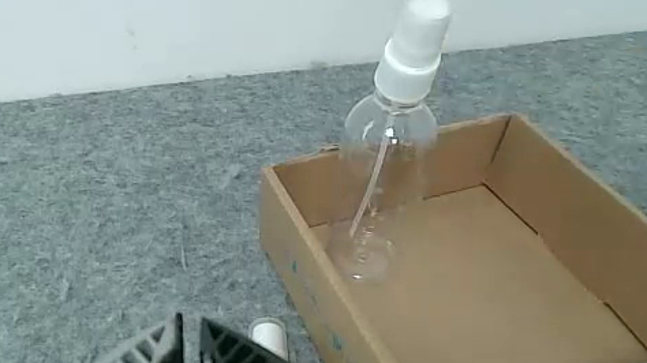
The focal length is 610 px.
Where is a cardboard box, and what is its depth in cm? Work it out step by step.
Location: (331, 296)
Opposite edges: (314, 343), (641, 213)
Apparent span = √((641 - 314)² + (343 - 213)²) = 352 px
Actual span ≈ 15.8 cm
Distance = focal length · actual span / apparent span = 610 · 15.8 / 352 = 27.4 cm
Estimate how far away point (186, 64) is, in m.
0.433
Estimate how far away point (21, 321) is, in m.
0.288
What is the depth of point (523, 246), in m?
0.335
